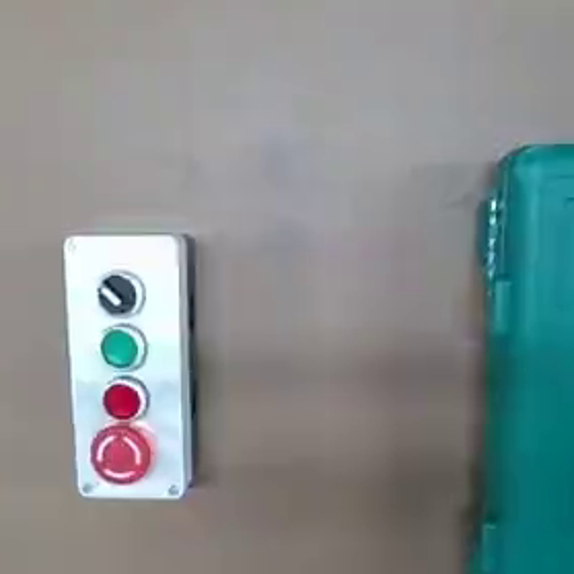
Turn this picture through a full turn: is the green button located at x=120, y=348 then on the right or left of it?
left
Drag the green button located at x=120, y=348 horizontally toward the nearest side edge of the frame. Which of its sides is at the front, right or left?
left
